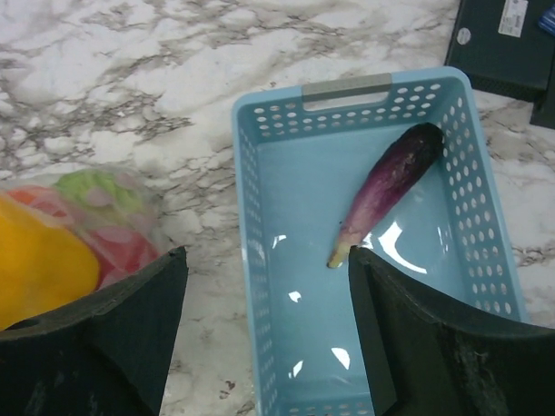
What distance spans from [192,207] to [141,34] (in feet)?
0.781

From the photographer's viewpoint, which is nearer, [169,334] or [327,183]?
[169,334]

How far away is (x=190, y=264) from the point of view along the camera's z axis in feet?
1.246

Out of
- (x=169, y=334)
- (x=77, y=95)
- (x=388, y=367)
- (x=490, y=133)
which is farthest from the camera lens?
(x=77, y=95)

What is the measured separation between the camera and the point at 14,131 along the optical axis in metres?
0.439

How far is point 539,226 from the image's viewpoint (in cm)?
34.9

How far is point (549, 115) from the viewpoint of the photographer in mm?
354

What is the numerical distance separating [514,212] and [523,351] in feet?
1.228

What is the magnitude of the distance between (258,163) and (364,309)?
0.284m

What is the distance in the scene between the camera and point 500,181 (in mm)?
363

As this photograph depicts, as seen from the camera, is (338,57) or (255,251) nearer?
(255,251)

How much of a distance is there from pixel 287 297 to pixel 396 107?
218 millimetres

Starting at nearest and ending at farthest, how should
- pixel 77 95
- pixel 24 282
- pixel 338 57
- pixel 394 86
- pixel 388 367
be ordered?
pixel 388 367, pixel 24 282, pixel 394 86, pixel 338 57, pixel 77 95

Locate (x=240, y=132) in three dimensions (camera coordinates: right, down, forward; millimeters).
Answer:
(-34, -68, 324)

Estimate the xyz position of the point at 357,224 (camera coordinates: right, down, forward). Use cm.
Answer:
(7.6, 1.6, 33.7)

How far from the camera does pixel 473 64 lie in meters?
0.369

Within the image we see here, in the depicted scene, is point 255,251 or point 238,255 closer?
point 255,251

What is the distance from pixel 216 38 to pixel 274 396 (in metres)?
0.401

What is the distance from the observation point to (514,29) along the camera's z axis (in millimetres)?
371

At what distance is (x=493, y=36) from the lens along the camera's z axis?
372mm

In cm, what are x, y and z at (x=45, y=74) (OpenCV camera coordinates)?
(-29.3, -17.0, 45.2)

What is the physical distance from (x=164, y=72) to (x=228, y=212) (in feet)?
0.638

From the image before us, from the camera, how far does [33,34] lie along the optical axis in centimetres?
46.8
